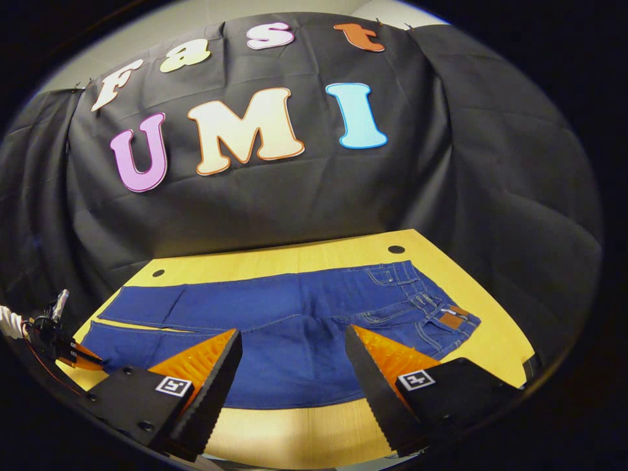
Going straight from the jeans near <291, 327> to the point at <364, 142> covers 66.4 cm.
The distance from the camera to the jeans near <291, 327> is 35.3 cm.
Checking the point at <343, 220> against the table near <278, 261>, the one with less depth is the table near <278, 261>.
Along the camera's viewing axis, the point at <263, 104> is 56.0 cm out.
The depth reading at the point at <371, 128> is 62.7 cm.
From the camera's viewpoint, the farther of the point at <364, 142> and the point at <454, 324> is the point at <364, 142>.
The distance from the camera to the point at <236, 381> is 23.0 cm.
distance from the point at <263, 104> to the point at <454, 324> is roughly 85.1 cm
